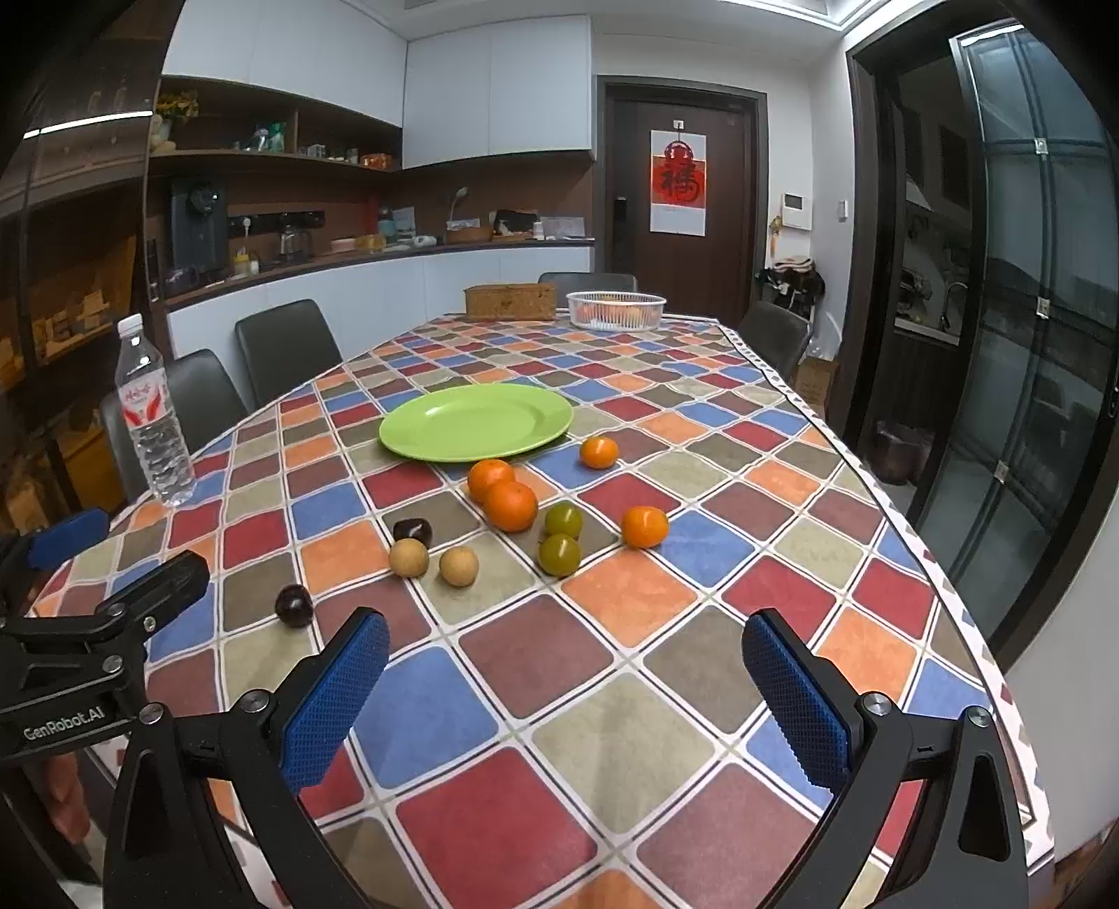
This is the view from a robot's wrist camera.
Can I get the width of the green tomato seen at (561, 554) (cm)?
The green tomato seen at (561, 554): about 2.8 cm.

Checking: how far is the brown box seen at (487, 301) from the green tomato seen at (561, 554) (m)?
Straight line: 1.030 m.

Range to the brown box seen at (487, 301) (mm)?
Close to 1120 mm.

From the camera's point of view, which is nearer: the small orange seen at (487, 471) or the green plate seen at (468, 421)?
The small orange, it seems.

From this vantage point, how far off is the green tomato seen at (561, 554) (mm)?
It's about 275 mm away.

